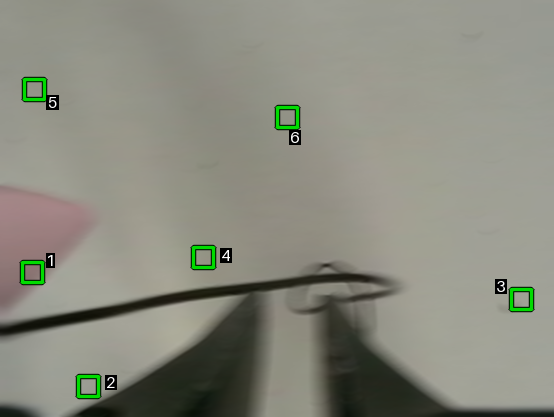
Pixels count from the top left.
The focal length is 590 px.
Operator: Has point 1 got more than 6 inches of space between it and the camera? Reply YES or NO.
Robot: NO
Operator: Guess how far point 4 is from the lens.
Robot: 14.1 inches
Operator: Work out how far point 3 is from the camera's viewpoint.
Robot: 16.2 inches
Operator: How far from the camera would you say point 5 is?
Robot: 14.0 inches
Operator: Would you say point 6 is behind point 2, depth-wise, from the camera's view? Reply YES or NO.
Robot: YES
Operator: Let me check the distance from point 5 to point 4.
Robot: 5.4 inches
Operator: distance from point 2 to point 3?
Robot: 11.5 inches
